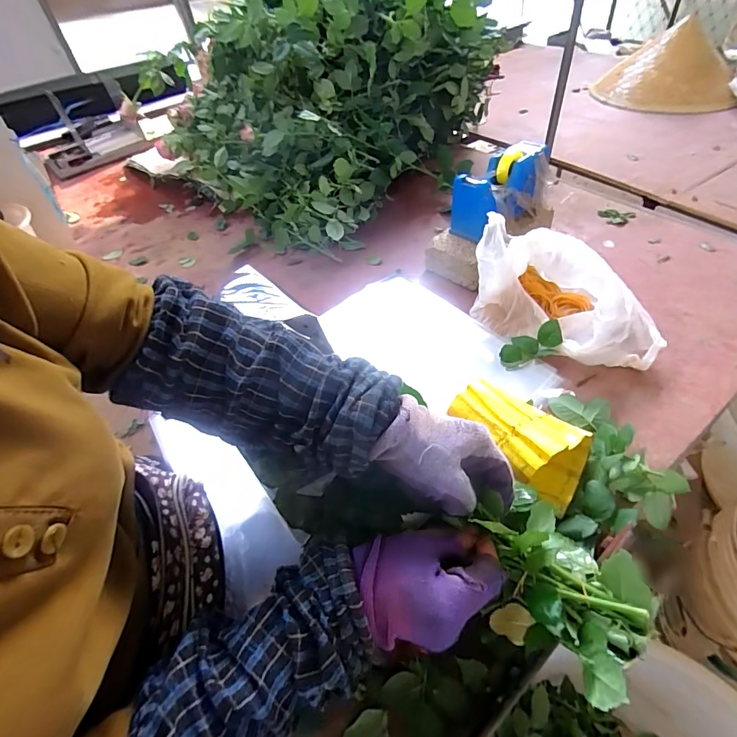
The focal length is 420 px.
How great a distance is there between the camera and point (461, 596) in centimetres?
28.2

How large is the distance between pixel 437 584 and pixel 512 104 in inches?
55.75

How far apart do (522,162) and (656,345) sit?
14.28 inches

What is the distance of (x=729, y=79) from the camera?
1.000 metres

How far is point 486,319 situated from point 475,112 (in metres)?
0.764

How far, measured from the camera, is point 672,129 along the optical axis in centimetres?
98.5

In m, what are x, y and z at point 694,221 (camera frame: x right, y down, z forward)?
(0.613, -0.277, 0.738)

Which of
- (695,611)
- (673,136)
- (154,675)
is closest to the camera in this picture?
(154,675)

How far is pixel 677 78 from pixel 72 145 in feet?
5.597

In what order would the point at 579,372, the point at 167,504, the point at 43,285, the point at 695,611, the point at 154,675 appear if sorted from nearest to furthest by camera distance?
the point at 43,285 → the point at 154,675 → the point at 167,504 → the point at 579,372 → the point at 695,611

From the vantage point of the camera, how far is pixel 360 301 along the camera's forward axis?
2.310 ft

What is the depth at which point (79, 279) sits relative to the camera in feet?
0.873

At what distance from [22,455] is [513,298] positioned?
1.803ft

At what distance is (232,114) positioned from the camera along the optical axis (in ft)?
2.958

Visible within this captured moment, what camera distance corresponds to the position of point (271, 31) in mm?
756

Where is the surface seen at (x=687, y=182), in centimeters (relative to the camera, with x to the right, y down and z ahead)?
(65.1, -38.1, 79.7)

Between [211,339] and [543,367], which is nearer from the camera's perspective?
[211,339]

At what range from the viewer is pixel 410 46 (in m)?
0.737

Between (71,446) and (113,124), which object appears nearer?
(71,446)

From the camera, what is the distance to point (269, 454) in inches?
15.91

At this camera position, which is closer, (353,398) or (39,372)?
(39,372)

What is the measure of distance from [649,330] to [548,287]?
0.156 meters

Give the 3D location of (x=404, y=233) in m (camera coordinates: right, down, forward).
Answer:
(0.075, -0.273, 0.818)
